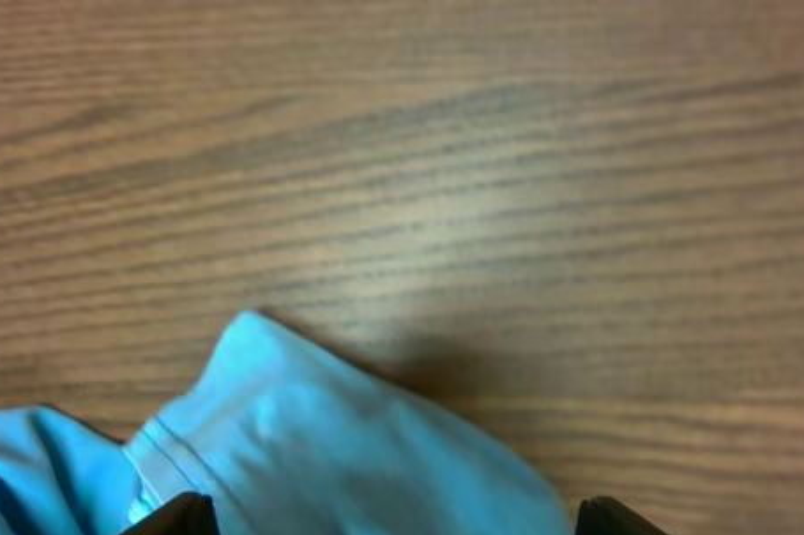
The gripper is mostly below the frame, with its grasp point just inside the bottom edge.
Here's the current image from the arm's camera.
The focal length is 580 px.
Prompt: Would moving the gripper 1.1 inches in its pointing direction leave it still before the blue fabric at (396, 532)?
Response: yes

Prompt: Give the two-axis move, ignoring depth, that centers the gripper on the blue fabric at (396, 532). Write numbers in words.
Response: right by zero inches, then down by two inches

